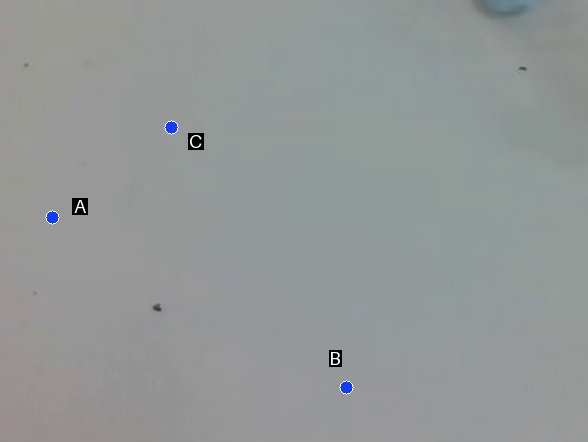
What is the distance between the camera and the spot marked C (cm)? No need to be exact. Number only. 40
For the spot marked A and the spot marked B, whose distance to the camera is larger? spot marked A
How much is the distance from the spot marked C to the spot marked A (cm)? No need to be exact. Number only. 7
